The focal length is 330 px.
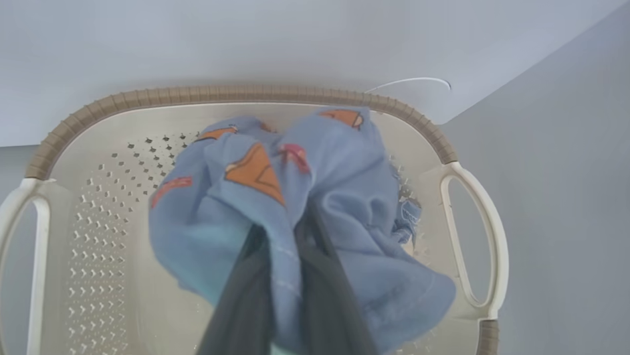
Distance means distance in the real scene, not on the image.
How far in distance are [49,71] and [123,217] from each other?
0.473 feet

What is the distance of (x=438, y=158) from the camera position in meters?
0.25

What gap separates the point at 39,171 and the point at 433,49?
0.835 ft

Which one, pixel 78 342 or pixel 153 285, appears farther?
pixel 153 285

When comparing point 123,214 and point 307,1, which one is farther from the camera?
point 123,214

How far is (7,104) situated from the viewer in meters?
0.18

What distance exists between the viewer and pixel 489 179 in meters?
0.42

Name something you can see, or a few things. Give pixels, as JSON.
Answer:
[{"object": "clothes", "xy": [297, 180]}]

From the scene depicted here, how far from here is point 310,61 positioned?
20.7 centimetres

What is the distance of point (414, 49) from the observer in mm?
219

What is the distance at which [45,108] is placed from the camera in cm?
19.5

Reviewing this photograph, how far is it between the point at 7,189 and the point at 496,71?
1.455 ft

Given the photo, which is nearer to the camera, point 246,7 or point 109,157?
point 246,7

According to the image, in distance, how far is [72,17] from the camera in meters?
0.13

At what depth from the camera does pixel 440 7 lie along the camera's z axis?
0.18m

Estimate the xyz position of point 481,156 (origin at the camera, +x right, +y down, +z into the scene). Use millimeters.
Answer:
(212, -27, 432)

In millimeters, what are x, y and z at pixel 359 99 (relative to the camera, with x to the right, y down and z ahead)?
(34, -58, 247)

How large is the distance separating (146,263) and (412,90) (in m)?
0.28
